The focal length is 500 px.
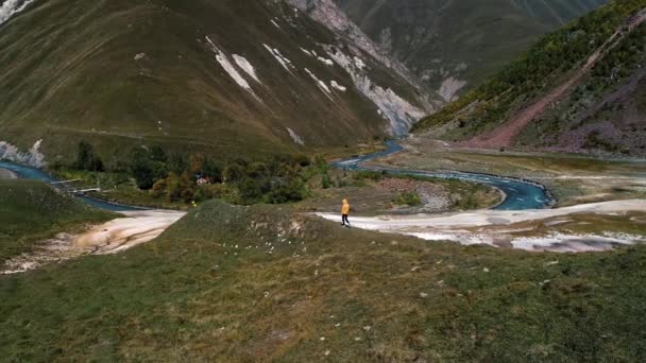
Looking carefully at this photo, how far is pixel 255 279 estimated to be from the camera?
29.4m

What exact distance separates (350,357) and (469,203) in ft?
157

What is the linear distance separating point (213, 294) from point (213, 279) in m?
2.77

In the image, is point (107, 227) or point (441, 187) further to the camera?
point (441, 187)

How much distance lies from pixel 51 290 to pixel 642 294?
103ft

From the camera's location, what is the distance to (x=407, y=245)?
99.2 ft

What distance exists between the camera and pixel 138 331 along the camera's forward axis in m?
24.7

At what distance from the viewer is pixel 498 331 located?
677 inches

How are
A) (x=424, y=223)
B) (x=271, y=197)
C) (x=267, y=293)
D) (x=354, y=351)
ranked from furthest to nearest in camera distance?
(x=271, y=197) > (x=424, y=223) > (x=267, y=293) > (x=354, y=351)

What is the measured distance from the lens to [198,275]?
32.0 m

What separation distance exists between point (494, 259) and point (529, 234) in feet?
40.7

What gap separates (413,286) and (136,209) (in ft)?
204

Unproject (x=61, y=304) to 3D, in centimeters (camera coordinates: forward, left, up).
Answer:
(2866, 1511, -708)

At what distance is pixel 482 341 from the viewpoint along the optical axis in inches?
667

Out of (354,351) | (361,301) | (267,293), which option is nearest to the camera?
(354,351)

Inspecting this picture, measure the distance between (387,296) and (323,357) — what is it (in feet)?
16.7

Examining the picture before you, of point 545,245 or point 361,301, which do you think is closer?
point 361,301

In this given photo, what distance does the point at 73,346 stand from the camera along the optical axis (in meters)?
23.4

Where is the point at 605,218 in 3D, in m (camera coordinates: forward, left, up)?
(42.34, -24.04, -3.12)

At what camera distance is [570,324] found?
16.6 m

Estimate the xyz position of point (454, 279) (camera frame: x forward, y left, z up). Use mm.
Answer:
(22656, -5983, -4482)

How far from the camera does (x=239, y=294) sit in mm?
27594

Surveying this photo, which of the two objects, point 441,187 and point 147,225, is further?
point 441,187
